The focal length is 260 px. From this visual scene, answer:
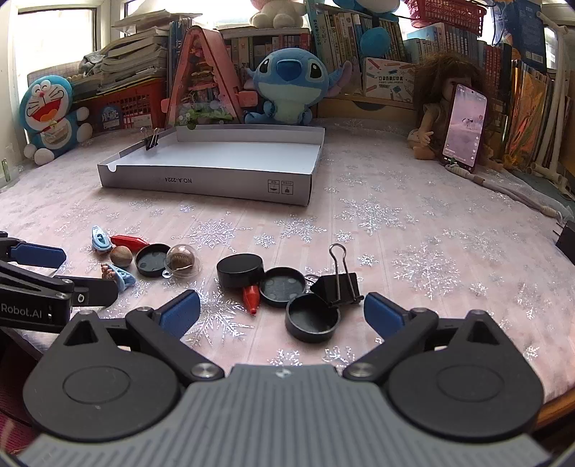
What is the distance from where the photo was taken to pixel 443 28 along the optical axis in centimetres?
41.5

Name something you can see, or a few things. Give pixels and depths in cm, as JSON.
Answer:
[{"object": "small red cone", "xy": [251, 299], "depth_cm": 16.9}, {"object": "lit phone", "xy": [464, 129], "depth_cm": 38.8}, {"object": "black cup-like cap", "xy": [312, 318], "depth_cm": 15.8}, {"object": "blue plush", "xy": [288, 83], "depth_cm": 44.0}, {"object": "red crate", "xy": [126, 104], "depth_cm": 57.3}, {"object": "shallow white cardboard tray", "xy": [216, 180], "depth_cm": 28.0}]

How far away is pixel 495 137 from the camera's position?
18.64 inches

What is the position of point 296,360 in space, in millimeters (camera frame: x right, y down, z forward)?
(7, 74, 138)

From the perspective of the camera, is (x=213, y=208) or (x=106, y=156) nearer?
(x=213, y=208)

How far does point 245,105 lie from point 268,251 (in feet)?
1.32

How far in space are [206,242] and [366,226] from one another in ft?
0.49

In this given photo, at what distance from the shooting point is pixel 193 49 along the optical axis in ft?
1.39

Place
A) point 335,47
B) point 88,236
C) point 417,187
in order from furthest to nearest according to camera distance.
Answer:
point 335,47, point 417,187, point 88,236

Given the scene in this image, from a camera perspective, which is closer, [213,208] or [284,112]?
[213,208]

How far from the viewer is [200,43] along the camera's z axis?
418 mm

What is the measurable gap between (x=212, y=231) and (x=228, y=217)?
2.6 centimetres

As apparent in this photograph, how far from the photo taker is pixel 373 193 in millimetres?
310

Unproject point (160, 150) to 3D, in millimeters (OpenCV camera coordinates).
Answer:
(-227, -144, 443)

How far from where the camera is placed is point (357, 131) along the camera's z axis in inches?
21.15

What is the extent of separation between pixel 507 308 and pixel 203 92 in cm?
59.3

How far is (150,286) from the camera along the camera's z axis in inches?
7.07

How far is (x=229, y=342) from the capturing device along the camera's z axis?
14.8 centimetres
